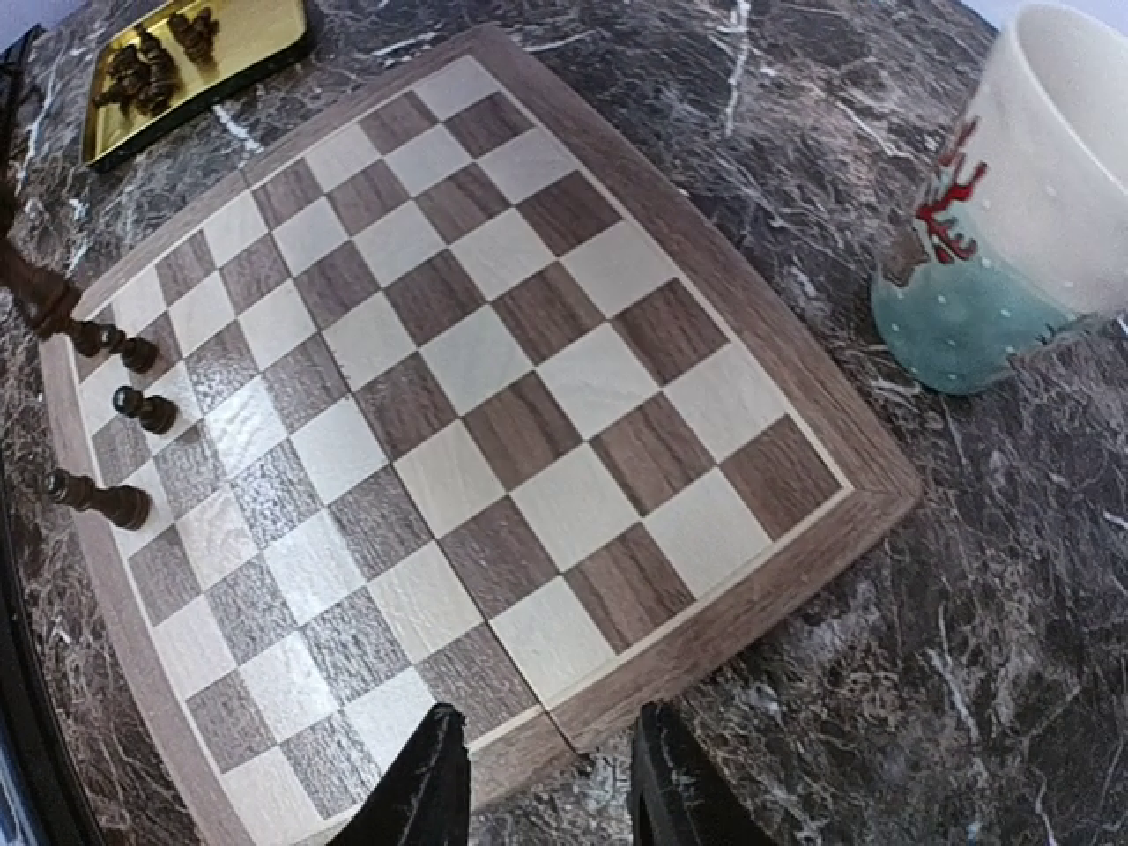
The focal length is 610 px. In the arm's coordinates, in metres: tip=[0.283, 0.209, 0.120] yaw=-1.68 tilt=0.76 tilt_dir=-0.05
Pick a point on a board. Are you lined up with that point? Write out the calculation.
Board: at (512, 457)
Going straight down, the gripper lands at: (567, 681)
Gap right in the image ~ -0.017 m
Gap up in the image ~ 0.071 m
Image right, in the arm's axes = (cos(yaw), sin(yaw)) = (cos(-1.68), sin(-1.68)) = (-0.109, -0.994)
Image up, in the arm's axes = (-sin(yaw), cos(yaw)) = (0.994, -0.109)
Move = gap right * image right + gap up * image up = -0.017 * (-0.109, -0.994) + 0.071 * (0.994, -0.109) = (0.072, 0.009) m
Target = tip + move = (0.283, 0.209) + (0.072, 0.009) = (0.355, 0.218) m
Length of the move = sqrt(0.072**2 + 0.009**2) = 0.073 m
Lined up (within 0.02 m)? 0.073 >= 0.02, so no
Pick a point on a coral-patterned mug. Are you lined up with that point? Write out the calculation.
Coral-patterned mug: at (1009, 259)
Going straight down, the gripper lands at: (567, 681)
Gap right in the image ~ 0.131 m
Gap up in the image ~ 0.106 m
Image right, in the arm's axes = (cos(yaw), sin(yaw)) = (cos(-1.68), sin(-1.68)) = (-0.109, -0.994)
Image up, in the arm's axes = (-sin(yaw), cos(yaw)) = (0.994, -0.109)
Move = gap right * image right + gap up * image up = 0.131 * (-0.109, -0.994) + 0.106 * (0.994, -0.109) = (0.091, -0.142) m
Target = tip + move = (0.283, 0.209) + (0.091, -0.142) = (0.374, 0.067) m
Length of the move = sqrt(0.091**2 + (-0.142)**2) = 0.169 m
Lined up (within 0.02 m)? 0.169 >= 0.02, so no
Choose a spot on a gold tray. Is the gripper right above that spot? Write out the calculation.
Gold tray: at (265, 34)
Going straight down, the gripper lands at: (567, 681)
Gap right in the image ~ -0.198 m
Gap up in the image ~ 0.372 m
Image right, in the arm's axes = (cos(yaw), sin(yaw)) = (cos(-1.68), sin(-1.68)) = (-0.109, -0.994)
Image up, in the arm's axes = (-sin(yaw), cos(yaw)) = (0.994, -0.109)
Move = gap right * image right + gap up * image up = -0.198 * (-0.109, -0.994) + 0.372 * (0.994, -0.109) = (0.391, 0.156) m
Target = tip + move = (0.283, 0.209) + (0.391, 0.156) = (0.674, 0.365) m
Length of the move = sqrt(0.391**2 + 0.156**2) = 0.421 m
Lined up (within 0.02 m)? 0.421 >= 0.02, so no
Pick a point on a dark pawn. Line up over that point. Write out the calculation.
Dark pawn: at (124, 503)
Going straight down, the gripper lands at: (567, 681)
Gap right in the image ~ -0.167 m
Gap up in the image ~ 0.051 m
Image right, in the arm's axes = (cos(yaw), sin(yaw)) = (cos(-1.68), sin(-1.68)) = (-0.109, -0.994)
Image up, in the arm's axes = (-sin(yaw), cos(yaw)) = (0.994, -0.109)
Move = gap right * image right + gap up * image up = -0.167 * (-0.109, -0.994) + 0.051 * (0.994, -0.109) = (0.069, 0.160) m
Target = tip + move = (0.283, 0.209) + (0.069, 0.160) = (0.352, 0.369) m
Length of the move = sqrt(0.069**2 + 0.160**2) = 0.174 m
Lined up before the move (within 0.02 m)? 0.174 >= 0.02, so no
